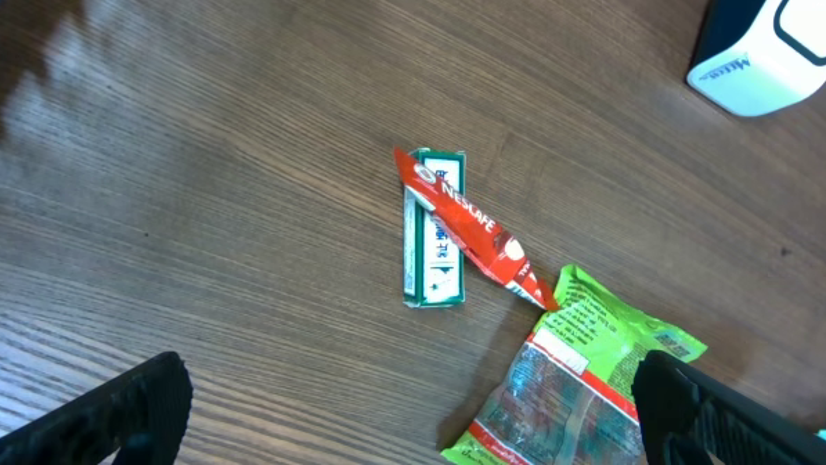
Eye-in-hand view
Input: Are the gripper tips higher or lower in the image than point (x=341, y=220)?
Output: lower
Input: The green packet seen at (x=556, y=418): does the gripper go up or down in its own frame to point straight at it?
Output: down
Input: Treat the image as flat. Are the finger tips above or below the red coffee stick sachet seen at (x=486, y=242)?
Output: below
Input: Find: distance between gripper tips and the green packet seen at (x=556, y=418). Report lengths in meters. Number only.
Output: 0.264
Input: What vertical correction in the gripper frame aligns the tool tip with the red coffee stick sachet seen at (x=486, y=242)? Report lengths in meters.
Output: down 0.067
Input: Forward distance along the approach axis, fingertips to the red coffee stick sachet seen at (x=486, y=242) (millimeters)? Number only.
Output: 177
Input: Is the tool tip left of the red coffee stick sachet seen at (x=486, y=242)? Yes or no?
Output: yes
